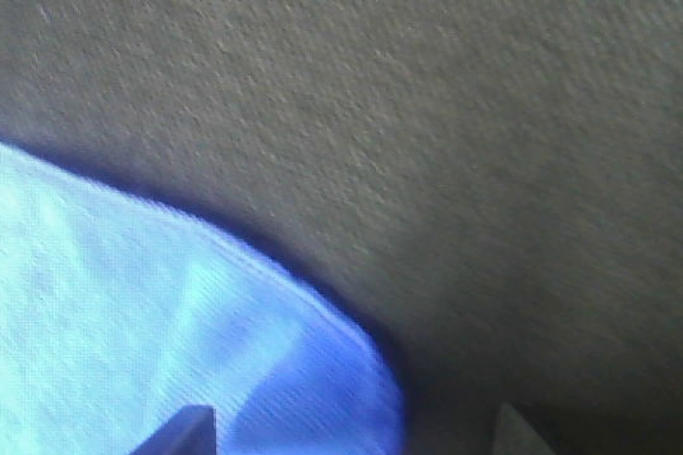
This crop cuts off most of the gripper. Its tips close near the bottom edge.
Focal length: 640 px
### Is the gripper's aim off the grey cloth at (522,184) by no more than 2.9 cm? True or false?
false

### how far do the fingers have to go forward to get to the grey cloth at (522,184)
~9 mm

